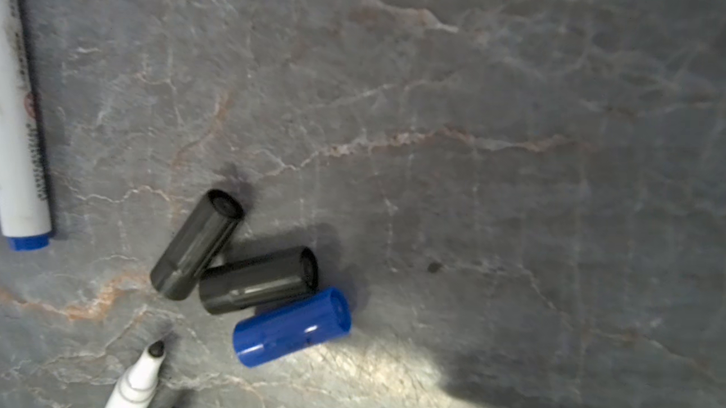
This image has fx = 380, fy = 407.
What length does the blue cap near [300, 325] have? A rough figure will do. 0.04 metres
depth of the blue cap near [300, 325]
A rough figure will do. 0.11 metres
